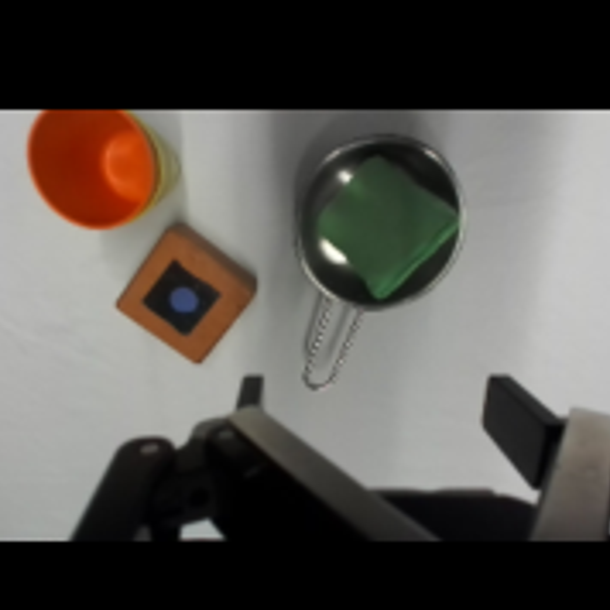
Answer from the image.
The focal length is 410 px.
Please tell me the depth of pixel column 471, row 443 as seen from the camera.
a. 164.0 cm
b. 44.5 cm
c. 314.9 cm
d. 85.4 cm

b.

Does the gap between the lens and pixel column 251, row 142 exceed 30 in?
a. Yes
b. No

b.

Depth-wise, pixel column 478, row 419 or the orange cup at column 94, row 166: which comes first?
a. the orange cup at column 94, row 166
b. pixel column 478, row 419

a.

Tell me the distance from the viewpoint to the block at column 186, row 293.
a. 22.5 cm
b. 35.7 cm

b.

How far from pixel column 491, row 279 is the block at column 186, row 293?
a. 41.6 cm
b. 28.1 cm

b.

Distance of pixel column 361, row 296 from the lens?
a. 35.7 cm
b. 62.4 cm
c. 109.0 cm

a.

